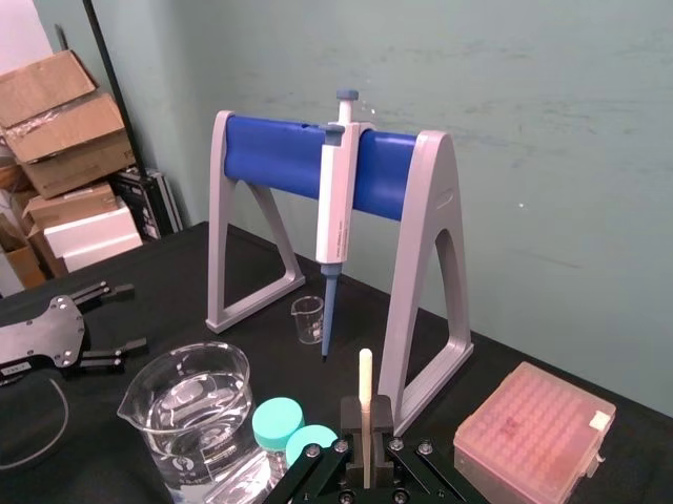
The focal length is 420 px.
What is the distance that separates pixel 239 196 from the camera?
139.8 centimetres

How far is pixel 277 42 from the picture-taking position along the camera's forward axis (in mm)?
951

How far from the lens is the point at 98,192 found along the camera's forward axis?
1632mm

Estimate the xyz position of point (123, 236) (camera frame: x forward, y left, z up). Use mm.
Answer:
(1671, 881, 88)

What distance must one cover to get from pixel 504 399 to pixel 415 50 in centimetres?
60.5

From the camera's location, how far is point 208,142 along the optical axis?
1.364 m

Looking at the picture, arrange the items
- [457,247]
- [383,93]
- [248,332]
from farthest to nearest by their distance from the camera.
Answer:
[383,93]
[248,332]
[457,247]

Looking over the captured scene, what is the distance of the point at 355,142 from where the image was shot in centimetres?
34.3

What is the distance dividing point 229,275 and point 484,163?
47.8cm

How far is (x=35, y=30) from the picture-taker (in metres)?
2.086

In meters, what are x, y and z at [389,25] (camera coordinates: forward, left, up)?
(0.733, -0.087, 0.416)

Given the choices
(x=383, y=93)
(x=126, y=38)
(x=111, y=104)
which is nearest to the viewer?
(x=383, y=93)

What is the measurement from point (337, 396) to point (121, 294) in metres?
0.259

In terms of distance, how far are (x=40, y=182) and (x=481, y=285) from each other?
163.7 centimetres

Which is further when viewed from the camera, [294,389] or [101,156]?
[101,156]

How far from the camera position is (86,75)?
154.8 cm

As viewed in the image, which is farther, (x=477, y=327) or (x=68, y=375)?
(x=477, y=327)

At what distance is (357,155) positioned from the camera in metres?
0.357

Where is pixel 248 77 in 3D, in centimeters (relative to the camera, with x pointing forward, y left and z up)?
(107.6, 24.0, 47.5)

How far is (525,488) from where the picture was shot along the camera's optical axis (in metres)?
0.298

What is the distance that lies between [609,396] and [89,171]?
185.2 cm

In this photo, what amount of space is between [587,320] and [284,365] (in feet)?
1.744

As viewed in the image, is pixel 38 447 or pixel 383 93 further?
pixel 383 93
